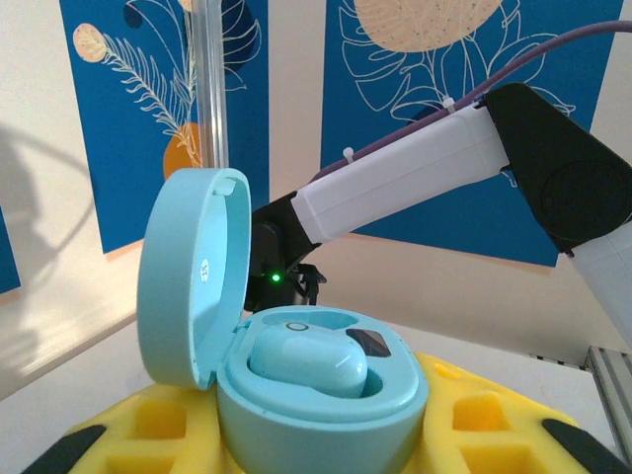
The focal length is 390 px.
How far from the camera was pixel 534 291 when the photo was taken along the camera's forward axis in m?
0.644

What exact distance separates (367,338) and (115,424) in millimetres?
54

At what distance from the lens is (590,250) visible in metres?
0.276

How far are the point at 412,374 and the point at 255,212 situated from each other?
0.303 meters

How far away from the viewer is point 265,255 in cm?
36.1

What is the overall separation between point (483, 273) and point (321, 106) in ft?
1.348

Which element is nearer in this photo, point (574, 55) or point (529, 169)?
point (529, 169)

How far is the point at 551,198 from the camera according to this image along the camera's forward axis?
10.49 inches

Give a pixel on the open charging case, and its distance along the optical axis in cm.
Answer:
(326,405), 6.5 cm

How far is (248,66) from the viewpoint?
73.6cm

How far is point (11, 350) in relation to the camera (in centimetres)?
50.8

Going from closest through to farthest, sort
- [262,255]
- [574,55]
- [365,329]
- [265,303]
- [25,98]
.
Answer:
[365,329] → [262,255] → [265,303] → [25,98] → [574,55]

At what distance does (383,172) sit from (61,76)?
472 mm

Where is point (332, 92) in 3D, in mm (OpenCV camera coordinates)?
(28, -255, 687)

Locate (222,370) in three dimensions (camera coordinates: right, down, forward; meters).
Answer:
(-0.019, 0.027, 0.078)

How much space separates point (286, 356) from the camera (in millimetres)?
74

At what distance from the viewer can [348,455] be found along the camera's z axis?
0.206ft

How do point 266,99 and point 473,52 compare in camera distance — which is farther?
point 266,99
